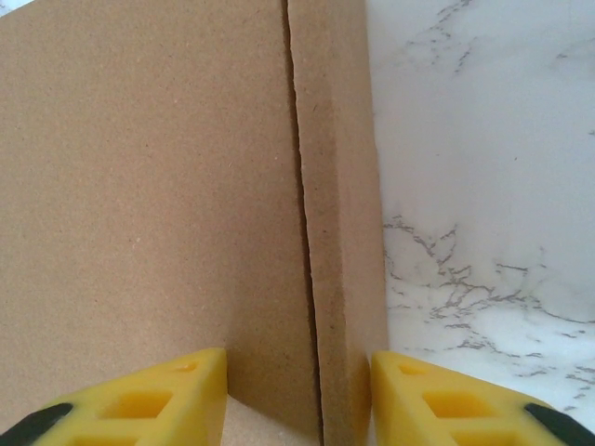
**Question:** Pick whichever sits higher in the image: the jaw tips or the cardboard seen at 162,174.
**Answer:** the cardboard seen at 162,174

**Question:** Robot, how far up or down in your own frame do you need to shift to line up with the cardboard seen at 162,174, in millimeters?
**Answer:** up by 41 mm

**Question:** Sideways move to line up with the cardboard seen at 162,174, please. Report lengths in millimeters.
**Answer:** left by 40 mm

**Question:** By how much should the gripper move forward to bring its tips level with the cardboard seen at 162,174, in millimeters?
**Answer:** approx. 33 mm

